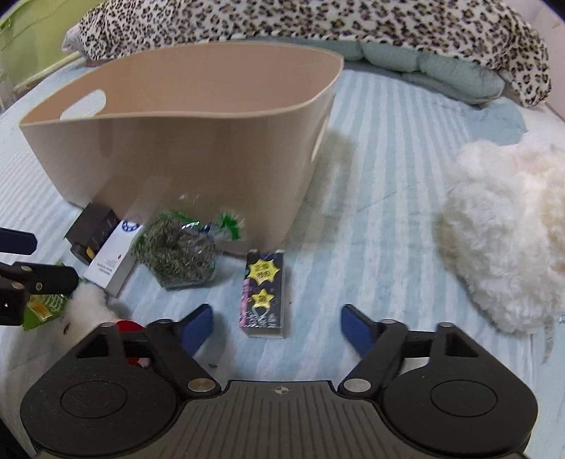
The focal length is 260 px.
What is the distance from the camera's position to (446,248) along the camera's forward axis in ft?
0.660

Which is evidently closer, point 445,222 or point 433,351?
point 433,351

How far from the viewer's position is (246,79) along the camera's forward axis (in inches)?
10.05

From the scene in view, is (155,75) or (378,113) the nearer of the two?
(155,75)

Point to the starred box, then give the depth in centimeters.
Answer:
(264, 293), 15.3 centimeters

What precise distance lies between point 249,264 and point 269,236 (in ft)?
0.084

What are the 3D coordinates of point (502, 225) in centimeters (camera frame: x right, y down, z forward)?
(14.3, -1.5, 12.7)

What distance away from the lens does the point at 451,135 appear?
1.121 ft

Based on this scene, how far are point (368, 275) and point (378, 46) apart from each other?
0.579m

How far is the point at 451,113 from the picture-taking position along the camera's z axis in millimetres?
402

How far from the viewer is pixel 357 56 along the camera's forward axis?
526mm

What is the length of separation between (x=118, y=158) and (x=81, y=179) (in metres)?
0.074

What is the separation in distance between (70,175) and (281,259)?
0.627 feet

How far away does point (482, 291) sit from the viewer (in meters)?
0.153

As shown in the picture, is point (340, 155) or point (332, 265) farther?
point (340, 155)

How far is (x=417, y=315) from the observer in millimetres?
169

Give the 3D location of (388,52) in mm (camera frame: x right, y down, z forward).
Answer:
(252, -463, 460)

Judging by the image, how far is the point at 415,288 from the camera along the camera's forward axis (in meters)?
0.181
